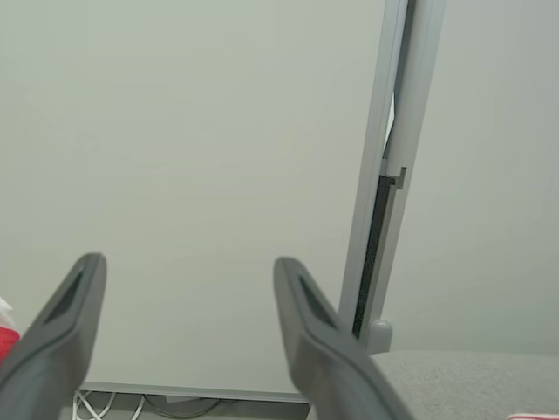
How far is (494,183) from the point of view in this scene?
70.8 centimetres

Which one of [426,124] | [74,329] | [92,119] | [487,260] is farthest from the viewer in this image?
[487,260]

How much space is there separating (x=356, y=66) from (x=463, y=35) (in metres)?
0.14

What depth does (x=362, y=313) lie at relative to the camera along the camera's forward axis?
76.9 cm

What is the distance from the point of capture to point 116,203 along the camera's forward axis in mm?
643

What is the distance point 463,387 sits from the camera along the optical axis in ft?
1.35

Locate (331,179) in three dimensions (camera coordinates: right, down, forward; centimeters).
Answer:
(7.5, -4.5, 67.9)

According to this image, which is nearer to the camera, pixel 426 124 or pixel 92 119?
pixel 92 119

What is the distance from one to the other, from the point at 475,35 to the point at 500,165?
0.19 m

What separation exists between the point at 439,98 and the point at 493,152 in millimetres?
117

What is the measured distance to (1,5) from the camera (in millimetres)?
548

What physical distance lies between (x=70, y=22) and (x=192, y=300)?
461 millimetres

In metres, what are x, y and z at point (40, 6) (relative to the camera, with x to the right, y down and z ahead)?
(-0.327, -0.284, 0.556)

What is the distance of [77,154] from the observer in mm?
615

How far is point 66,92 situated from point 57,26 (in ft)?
0.29

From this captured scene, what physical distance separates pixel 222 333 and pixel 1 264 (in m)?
0.40

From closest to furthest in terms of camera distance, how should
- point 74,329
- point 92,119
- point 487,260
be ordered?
point 74,329, point 92,119, point 487,260

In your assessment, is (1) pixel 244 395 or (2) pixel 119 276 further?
(1) pixel 244 395

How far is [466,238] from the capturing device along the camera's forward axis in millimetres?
731

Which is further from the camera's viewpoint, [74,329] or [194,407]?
[194,407]

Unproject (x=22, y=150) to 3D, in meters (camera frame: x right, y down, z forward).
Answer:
(-0.391, -0.094, 0.601)

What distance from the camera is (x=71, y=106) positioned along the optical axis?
59.7 centimetres

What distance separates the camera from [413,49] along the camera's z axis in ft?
2.12
